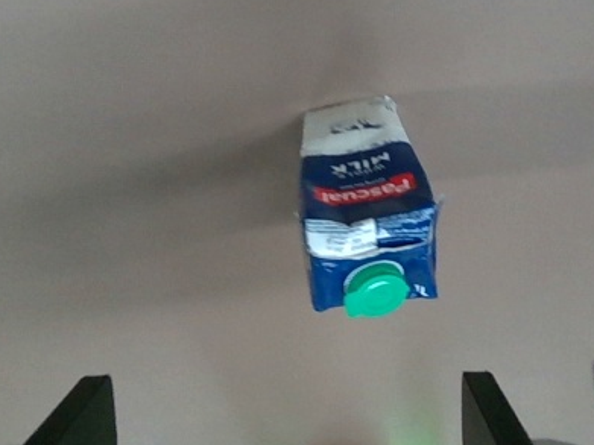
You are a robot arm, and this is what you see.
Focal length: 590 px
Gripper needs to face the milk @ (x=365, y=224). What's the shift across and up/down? Aligning the claw with the milk @ (x=365, y=224) in the gripper frame takes 1.3 inches right and 0.5 inches up.
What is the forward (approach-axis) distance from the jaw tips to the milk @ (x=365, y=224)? Only counting the approach direction, the milk @ (x=365, y=224) is forward of the fingertip plane by 6.1 inches.
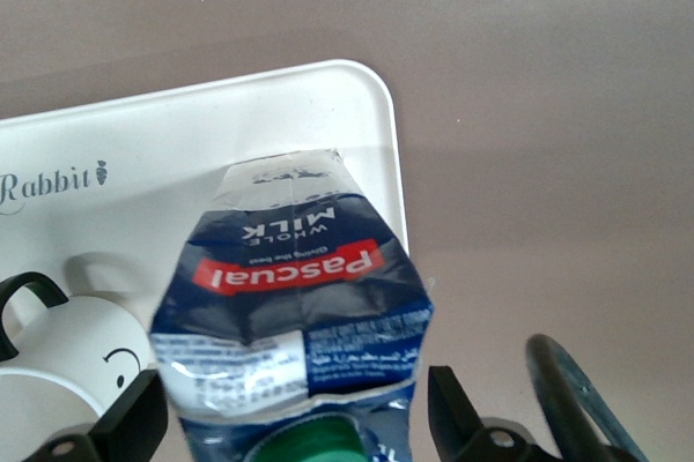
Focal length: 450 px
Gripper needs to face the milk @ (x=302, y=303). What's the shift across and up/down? Aligning the claw with the milk @ (x=302, y=303) in the gripper frame takes 0.1 inches right and 1.5 inches up.
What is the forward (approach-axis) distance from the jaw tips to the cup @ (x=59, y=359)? Only counting the approach direction, the cup @ (x=59, y=359) is forward of the fingertip plane by 3.2 inches.
